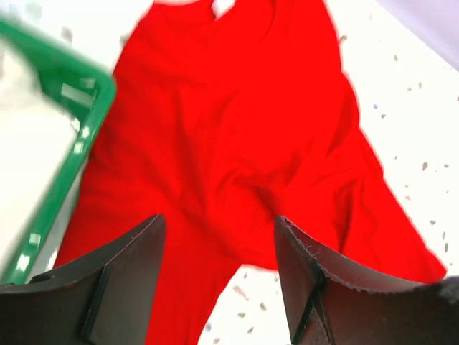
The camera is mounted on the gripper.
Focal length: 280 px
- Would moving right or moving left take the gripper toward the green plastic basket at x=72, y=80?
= left
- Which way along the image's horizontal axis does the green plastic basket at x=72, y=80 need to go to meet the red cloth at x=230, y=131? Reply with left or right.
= right
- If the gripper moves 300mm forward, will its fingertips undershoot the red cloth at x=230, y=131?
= no
